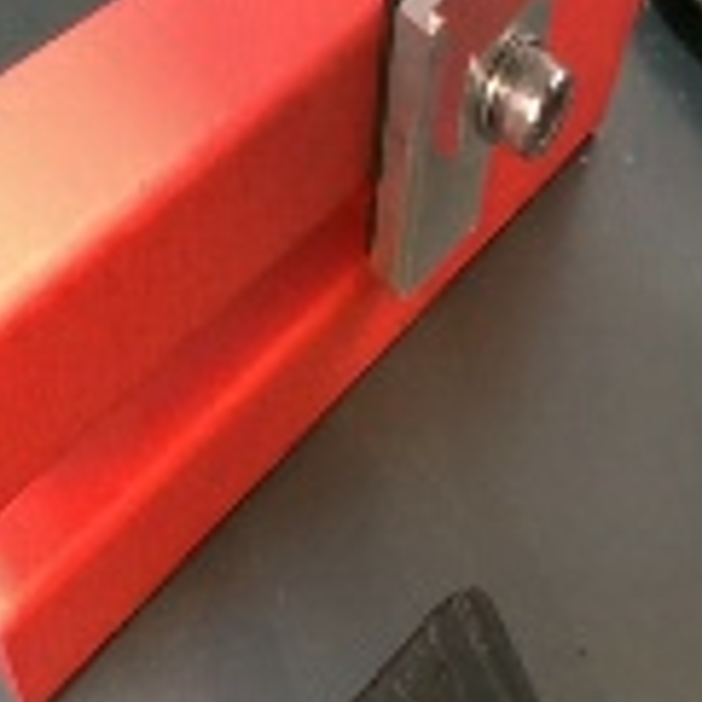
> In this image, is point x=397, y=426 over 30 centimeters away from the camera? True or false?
false
